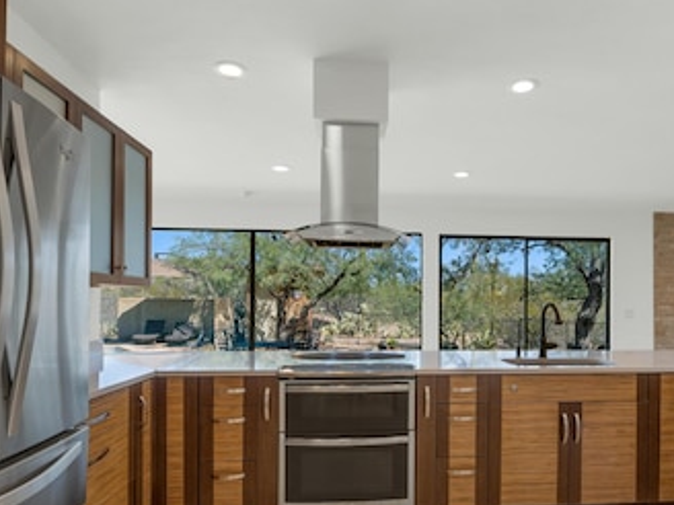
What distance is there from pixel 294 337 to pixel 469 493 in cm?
491

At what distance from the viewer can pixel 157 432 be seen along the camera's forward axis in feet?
9.26

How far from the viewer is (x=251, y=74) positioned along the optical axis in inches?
130

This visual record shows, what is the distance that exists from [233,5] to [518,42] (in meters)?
1.34

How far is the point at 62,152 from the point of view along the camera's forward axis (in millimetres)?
1527

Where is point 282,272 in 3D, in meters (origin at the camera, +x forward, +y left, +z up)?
(7.53, 0.66, -0.30)

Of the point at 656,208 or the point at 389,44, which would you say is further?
the point at 656,208

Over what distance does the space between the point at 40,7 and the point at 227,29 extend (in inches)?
30.4

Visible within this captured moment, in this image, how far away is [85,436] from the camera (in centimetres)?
163

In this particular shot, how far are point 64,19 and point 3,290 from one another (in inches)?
81.8

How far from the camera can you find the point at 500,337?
726 cm

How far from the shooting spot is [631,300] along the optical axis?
22.5 feet

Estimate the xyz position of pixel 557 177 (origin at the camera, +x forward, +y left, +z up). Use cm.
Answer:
(540, -232, 77)

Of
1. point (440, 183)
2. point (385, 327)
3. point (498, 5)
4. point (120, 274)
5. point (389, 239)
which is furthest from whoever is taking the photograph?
point (385, 327)

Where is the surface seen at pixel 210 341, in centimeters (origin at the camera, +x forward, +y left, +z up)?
(750, 162, -124)

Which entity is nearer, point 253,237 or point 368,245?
point 368,245

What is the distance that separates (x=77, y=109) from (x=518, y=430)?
2.59m

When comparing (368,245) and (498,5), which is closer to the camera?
(498,5)

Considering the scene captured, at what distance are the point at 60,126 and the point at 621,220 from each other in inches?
284

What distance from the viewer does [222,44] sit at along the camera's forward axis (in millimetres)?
2946

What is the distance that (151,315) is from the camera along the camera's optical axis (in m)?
7.55

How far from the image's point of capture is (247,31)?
2.79 meters

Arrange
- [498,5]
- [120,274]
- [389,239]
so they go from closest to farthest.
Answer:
[498,5], [120,274], [389,239]
